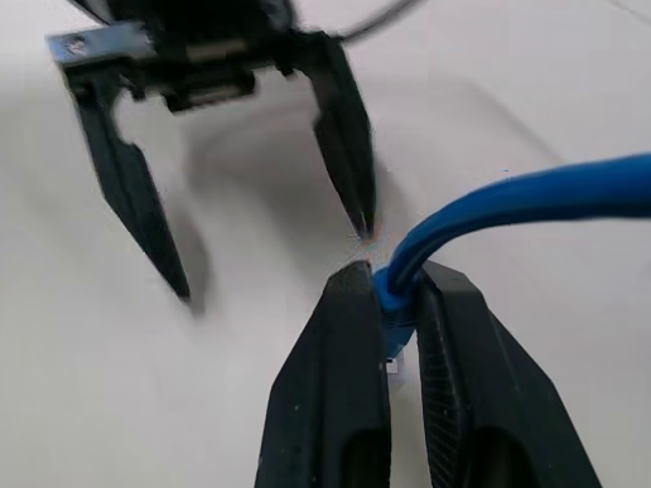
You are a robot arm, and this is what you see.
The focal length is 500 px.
sensor-to-surface at (138, 28) distance: 16.6 cm
the surface at (309, 325) distance to camera: 7.5 cm
closer to viewer the surface at (405, 302) vs the surface at (244, 333): the surface at (405, 302)
the surface at (382, 309) depth from viewpoint: 8.9 cm
distance camera to the surface at (153, 238): 16.9 cm
the surface at (68, 40) range from camera: 16.1 cm
